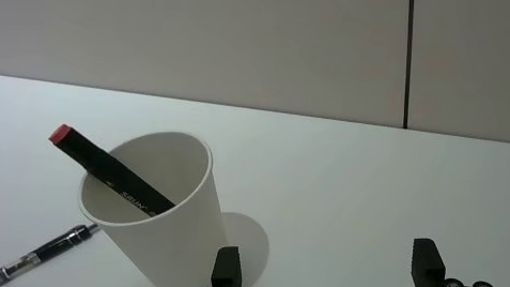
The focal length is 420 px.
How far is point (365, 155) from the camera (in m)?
0.446
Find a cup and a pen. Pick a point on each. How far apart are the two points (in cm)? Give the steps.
Cup: pixel (172, 244), depth: about 27.1 cm
Pen: pixel (98, 163), depth: about 28.0 cm
Gap in the image plane: about 7.4 cm
Depth gap = 28.0 - 27.1 = 0.9 cm
Straight-line distance = sqrt(gap in the image plane^2 + depth gap^2) = sqrt(7.4^2 + 0.9^2) = 7.5 cm
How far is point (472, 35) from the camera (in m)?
0.377
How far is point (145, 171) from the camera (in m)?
0.317
